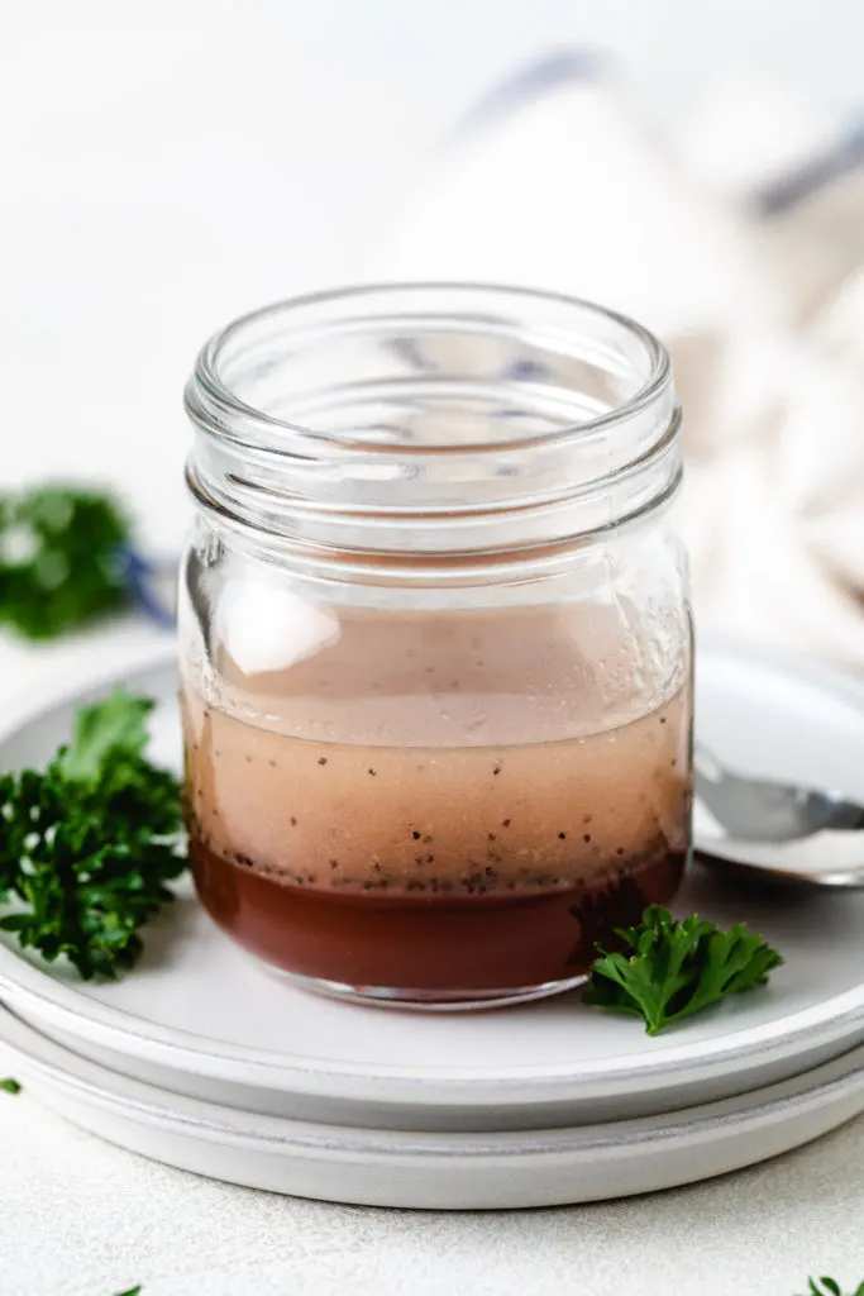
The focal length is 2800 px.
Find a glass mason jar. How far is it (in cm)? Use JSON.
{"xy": [434, 638], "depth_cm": 41.6}
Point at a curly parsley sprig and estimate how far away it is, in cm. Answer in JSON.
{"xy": [677, 967], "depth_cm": 39.2}
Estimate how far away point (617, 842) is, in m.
0.400
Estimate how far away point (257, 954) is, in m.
0.411
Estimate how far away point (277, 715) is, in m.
0.398
